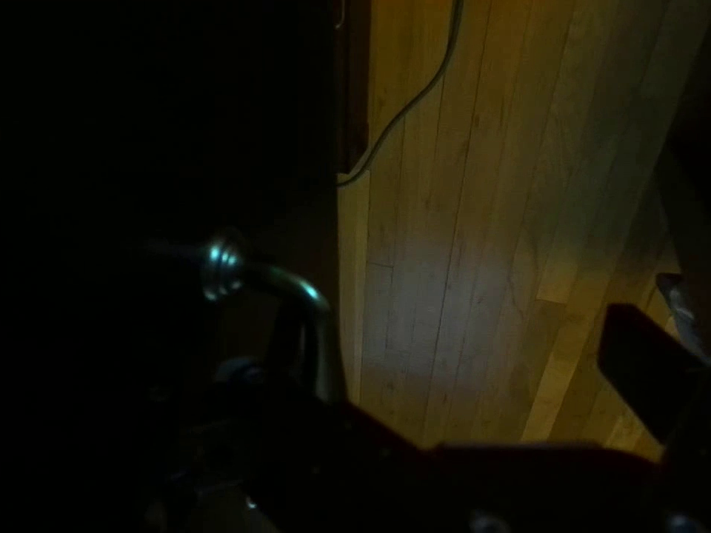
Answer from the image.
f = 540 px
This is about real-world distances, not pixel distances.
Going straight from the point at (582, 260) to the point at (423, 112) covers 42.6 cm.
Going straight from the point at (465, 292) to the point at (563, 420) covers 43.9 cm.
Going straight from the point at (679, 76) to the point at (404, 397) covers 97.1 cm.
